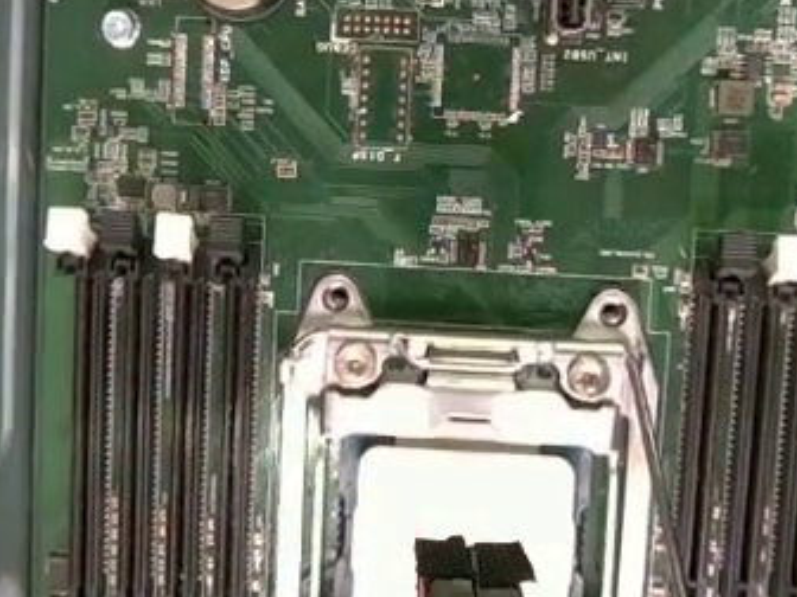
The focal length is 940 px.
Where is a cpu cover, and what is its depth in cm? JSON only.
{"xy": [463, 370], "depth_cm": 18.6}
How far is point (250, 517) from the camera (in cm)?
19.3
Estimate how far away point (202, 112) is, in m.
0.190
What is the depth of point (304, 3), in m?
0.188
